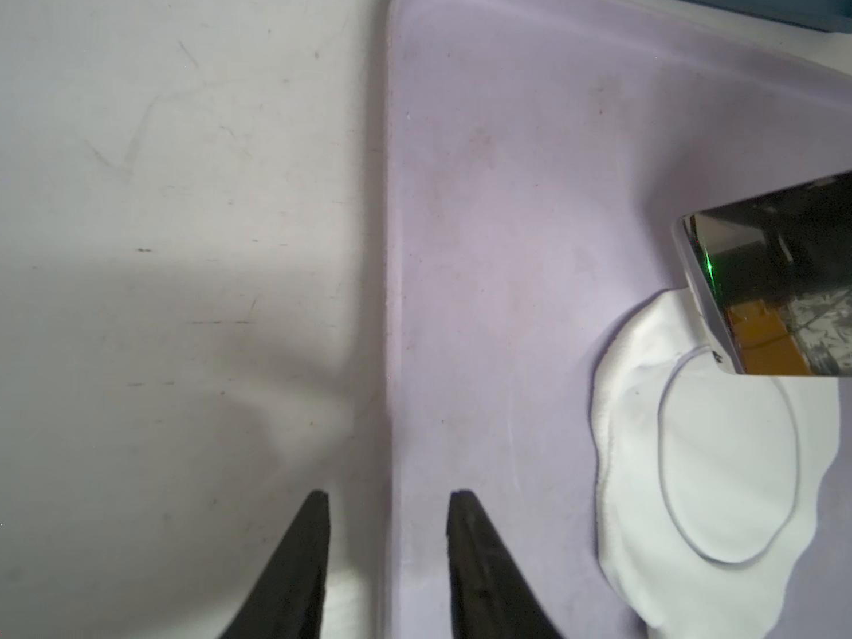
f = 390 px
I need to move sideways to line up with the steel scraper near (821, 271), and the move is 139 mm to the right.
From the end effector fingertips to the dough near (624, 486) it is 97 mm.
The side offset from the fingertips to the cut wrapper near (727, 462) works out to 136 mm to the right.
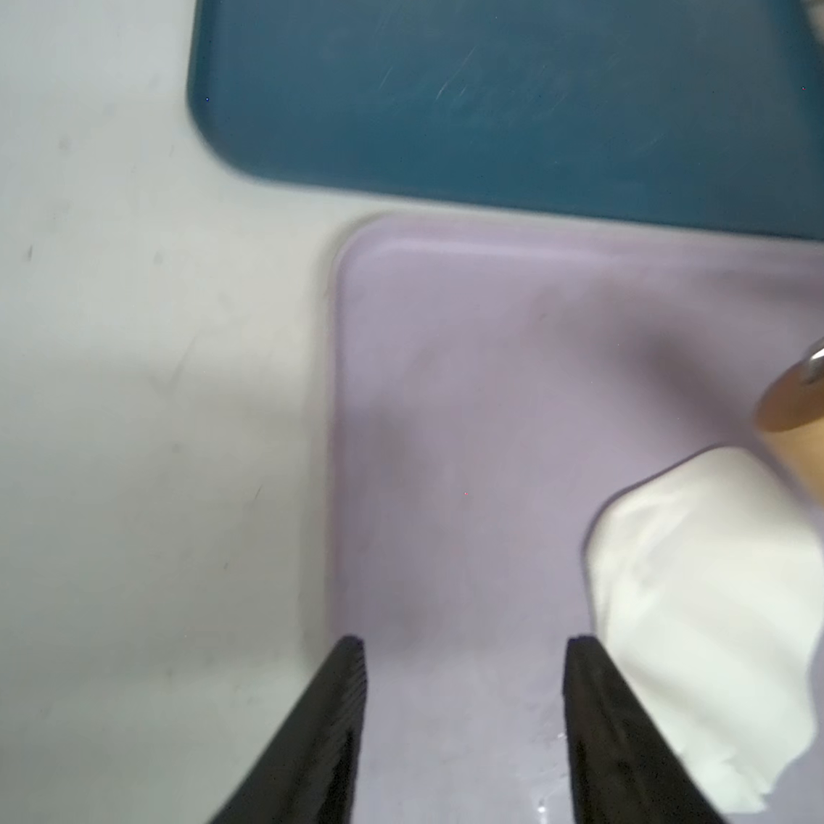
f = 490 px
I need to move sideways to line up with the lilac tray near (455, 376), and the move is 4 mm to the left.
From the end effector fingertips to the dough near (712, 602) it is 150 mm.
